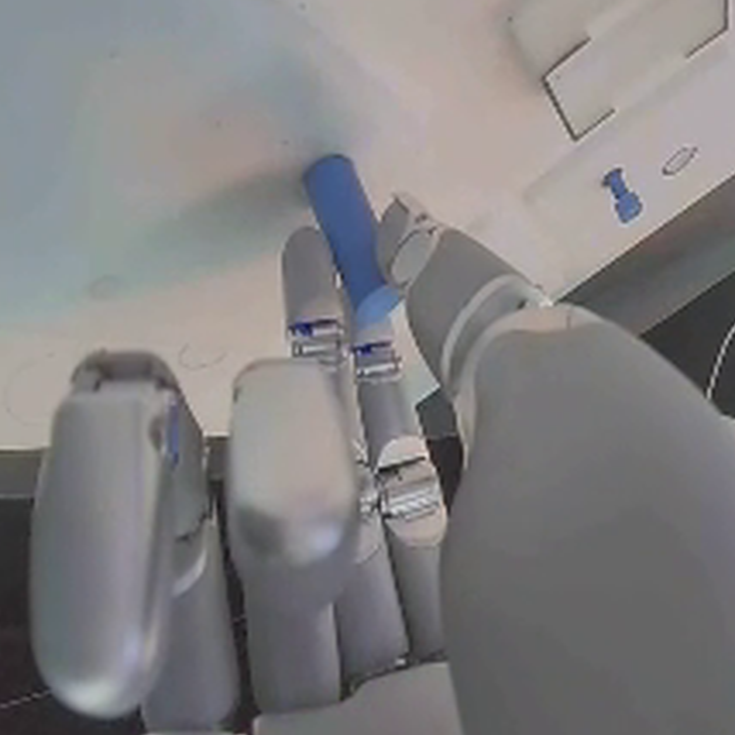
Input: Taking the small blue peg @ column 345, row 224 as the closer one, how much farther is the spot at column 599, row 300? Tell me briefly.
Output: That's about 25.5 centimetres.
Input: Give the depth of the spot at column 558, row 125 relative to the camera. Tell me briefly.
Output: 16.4 centimetres, roughly.
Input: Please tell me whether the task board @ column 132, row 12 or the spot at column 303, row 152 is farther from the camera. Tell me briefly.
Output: the spot at column 303, row 152
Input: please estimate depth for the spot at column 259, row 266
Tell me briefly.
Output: That's 18.3 centimetres.
